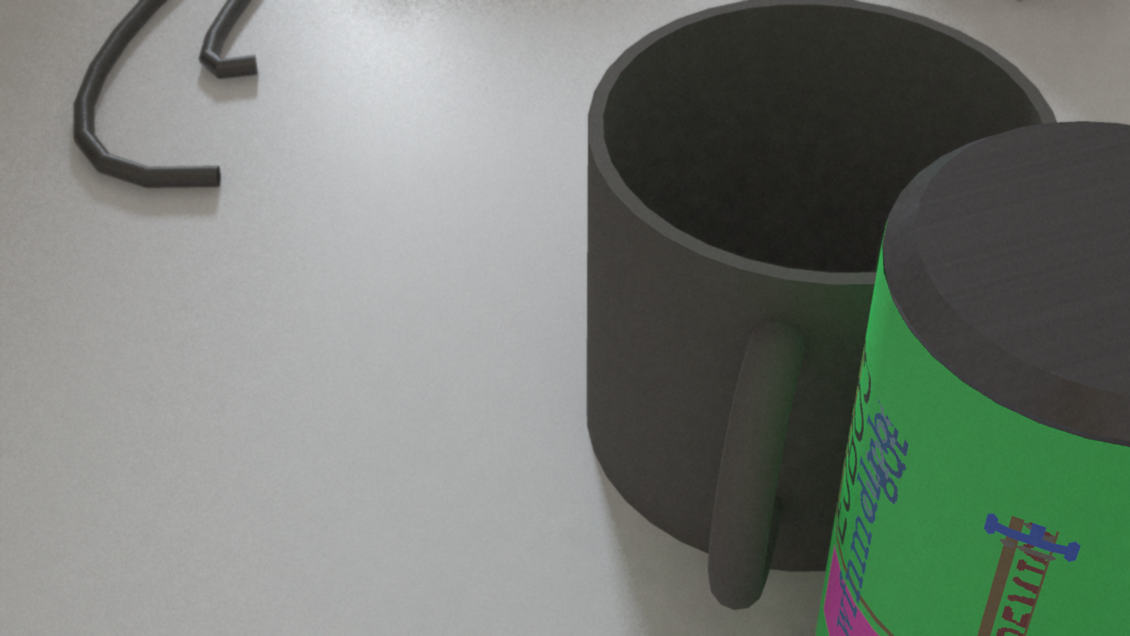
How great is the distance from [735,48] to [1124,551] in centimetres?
16.3

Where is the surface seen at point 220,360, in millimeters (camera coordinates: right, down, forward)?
(-81, 10, 382)

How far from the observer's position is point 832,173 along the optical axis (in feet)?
1.225

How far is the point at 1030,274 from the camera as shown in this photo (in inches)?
8.68

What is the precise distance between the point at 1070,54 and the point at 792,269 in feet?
0.740

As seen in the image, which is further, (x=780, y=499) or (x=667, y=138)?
(x=667, y=138)

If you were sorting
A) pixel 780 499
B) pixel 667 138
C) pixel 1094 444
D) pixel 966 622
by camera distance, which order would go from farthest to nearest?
1. pixel 667 138
2. pixel 780 499
3. pixel 966 622
4. pixel 1094 444

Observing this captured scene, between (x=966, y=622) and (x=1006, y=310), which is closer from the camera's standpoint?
(x=1006, y=310)

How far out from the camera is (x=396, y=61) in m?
0.469

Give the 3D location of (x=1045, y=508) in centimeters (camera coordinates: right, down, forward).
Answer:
(6.4, 2.5, 21.6)

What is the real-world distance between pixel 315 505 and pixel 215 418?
3.6cm

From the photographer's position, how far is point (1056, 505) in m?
0.215

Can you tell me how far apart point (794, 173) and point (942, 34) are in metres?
0.053

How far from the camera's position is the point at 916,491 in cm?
23.2

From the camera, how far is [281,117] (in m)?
0.450

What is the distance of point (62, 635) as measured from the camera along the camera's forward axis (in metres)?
0.326

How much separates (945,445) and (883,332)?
19 millimetres

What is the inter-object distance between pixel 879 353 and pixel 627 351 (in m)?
0.093

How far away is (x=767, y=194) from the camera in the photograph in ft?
1.245

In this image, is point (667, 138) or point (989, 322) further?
point (667, 138)

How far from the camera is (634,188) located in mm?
355

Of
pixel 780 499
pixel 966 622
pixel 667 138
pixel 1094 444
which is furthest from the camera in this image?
pixel 667 138

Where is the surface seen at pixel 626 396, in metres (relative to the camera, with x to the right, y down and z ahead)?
(0.012, 0.016, 0.328)
